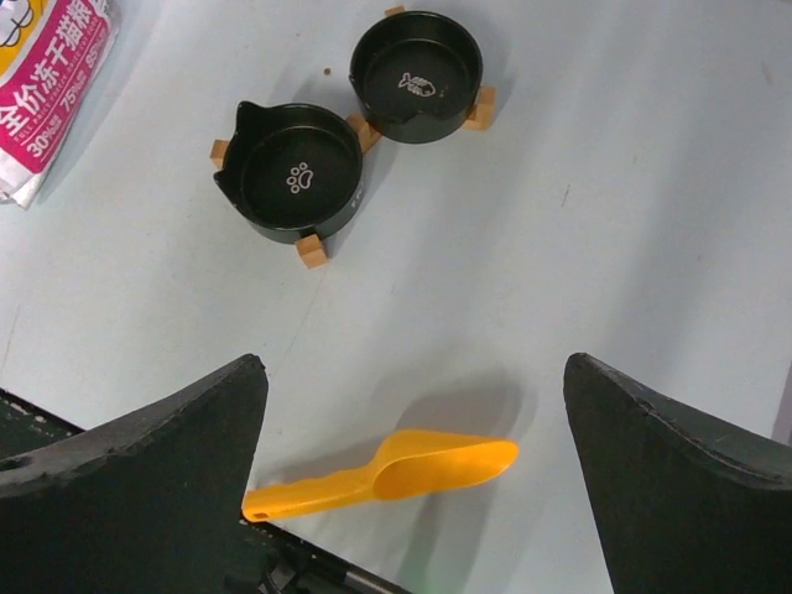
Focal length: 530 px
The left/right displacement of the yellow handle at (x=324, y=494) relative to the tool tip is 0.073 m to the left.
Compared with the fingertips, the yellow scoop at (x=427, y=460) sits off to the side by 0.010 m to the right.
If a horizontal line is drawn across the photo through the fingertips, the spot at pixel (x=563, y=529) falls below it.
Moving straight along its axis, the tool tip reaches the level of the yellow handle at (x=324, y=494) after 0.069 m.
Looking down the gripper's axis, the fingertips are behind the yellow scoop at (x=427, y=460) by 0.089 m.
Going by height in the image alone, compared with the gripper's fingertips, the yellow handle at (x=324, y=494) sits lower.
